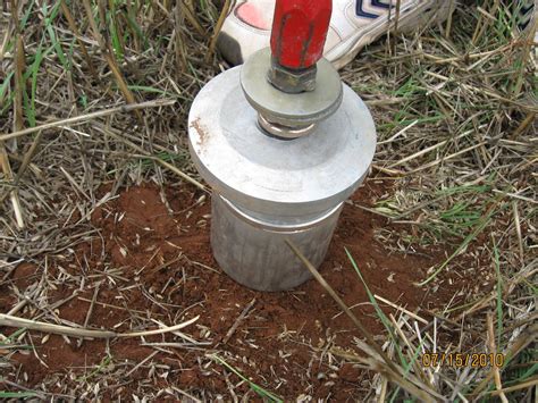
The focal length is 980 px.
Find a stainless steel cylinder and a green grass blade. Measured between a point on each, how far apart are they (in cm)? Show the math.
Stainless steel cylinder: at (275, 182), depth ≈ 62.2 cm
Green grass blade: at (378, 309), depth ≈ 61.8 cm
Difference in the image plane ≈ 10.3 cm
Depth difference = 62.2 − 61.8 = 0.4 cm
Distance = √(difference in the image plane² + depth difference²) = √(10.3² + 0.4²) = 10.3 cm
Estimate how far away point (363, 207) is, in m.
0.79
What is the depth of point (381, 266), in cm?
75.7
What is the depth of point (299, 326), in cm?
72.1
